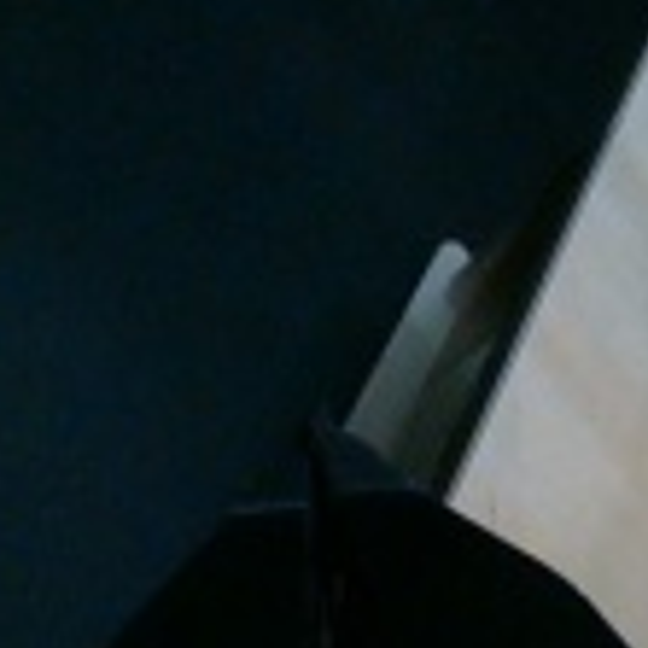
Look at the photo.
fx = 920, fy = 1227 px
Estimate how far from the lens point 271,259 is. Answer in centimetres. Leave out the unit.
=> 29.8
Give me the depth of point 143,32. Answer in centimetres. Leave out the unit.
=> 29.9
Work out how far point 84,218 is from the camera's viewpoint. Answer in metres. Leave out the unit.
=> 0.274
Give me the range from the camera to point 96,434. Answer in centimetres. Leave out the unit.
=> 25.9
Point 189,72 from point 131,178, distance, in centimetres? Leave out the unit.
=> 3.8
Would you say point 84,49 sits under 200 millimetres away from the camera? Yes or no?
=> no
